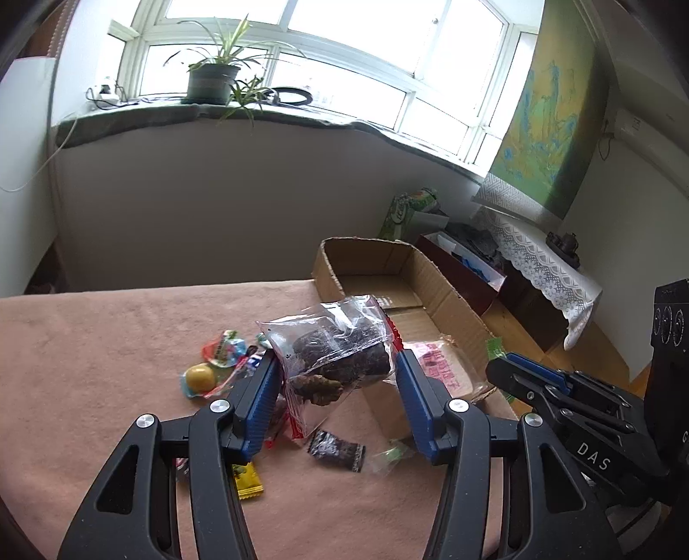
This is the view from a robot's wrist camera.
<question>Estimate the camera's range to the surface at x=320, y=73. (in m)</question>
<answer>Roughly 1.097m.</answer>
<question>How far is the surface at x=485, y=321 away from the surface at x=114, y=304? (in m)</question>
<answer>Around 1.061m.</answer>
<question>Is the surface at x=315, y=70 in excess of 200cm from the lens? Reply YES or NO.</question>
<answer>NO</answer>
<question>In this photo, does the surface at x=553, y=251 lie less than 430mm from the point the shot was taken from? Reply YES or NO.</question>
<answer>NO</answer>
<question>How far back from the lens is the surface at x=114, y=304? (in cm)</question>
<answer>I'd estimate 23.2cm.</answer>
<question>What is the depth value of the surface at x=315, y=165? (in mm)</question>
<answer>Approximately 690mm.</answer>
